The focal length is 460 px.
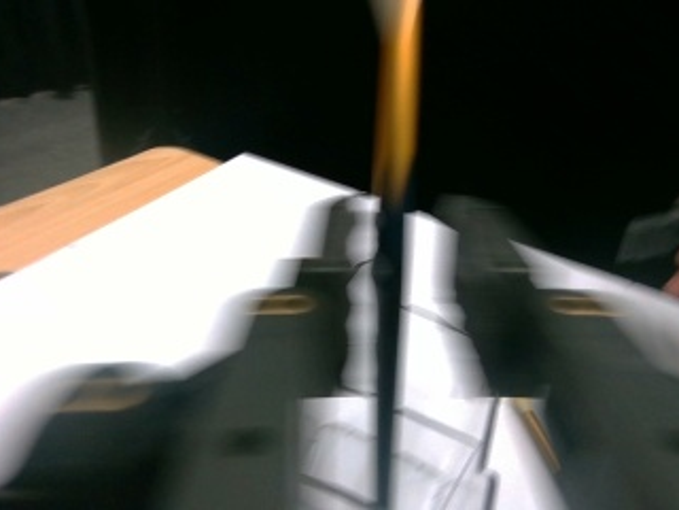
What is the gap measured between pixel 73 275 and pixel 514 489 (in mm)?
278

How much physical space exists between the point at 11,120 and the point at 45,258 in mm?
2064

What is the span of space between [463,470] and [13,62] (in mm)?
2398

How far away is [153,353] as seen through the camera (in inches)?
9.94

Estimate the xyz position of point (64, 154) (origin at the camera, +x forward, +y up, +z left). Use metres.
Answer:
(1.779, 0.376, 1.019)

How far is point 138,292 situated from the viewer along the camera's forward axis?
290 mm

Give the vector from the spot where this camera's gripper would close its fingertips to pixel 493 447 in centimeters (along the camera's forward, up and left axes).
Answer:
(12.5, -10.4, -6.7)

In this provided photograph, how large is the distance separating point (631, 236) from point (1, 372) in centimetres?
34.6

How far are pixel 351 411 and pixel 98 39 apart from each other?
47.49 inches

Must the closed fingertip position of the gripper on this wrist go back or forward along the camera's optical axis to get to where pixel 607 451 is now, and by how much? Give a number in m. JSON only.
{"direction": "back", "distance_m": 0.054}

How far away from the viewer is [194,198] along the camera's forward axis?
15.36 inches

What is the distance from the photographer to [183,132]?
1148 millimetres

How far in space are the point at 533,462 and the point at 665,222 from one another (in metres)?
0.163

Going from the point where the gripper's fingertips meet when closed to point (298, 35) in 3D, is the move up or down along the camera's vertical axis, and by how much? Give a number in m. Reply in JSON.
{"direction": "up", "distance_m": 0.404}

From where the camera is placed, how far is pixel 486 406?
25.4 cm

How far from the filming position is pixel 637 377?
2.37 inches

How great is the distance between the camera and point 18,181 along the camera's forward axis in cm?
157.6

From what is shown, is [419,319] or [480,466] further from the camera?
[419,319]

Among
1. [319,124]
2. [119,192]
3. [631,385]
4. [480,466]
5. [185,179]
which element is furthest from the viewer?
[319,124]

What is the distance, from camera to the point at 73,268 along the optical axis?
0.978 feet

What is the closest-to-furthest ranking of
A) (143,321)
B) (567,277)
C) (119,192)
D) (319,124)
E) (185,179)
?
(143,321)
(567,277)
(119,192)
(185,179)
(319,124)

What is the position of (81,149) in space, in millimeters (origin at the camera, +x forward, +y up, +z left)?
(1823, 402, 981)

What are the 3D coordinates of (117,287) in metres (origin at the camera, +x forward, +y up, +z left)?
(0.290, -0.020, 0.135)

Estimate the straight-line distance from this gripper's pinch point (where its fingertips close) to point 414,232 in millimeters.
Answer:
301

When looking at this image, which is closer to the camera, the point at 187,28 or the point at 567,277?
the point at 567,277

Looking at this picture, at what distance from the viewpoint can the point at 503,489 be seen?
214mm

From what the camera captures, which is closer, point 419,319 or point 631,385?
point 631,385
